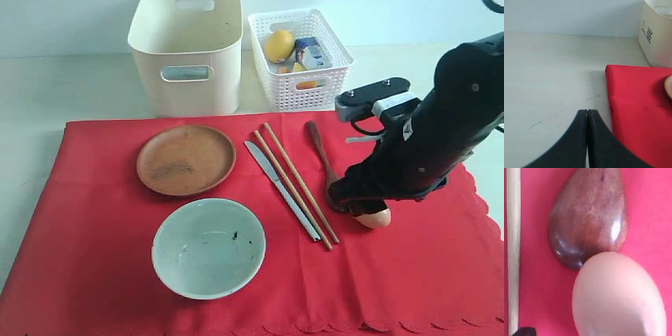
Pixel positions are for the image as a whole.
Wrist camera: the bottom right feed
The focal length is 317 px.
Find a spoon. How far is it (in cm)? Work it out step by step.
Location: (589, 216)
Endpoints: (557, 196), (624, 192)
Size in the image = sqrt((624 - 557)**2 + (196 - 192)**2) = 67 px
True size ~ 3.4 cm
Depth = focal length * true size / size in the image = 317 * 3.4 / 67 = 16.1 cm
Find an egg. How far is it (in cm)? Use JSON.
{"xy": [619, 312], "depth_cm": 13.3}
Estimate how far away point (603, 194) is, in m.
0.155
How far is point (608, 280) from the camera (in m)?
0.137
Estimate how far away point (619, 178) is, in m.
0.161
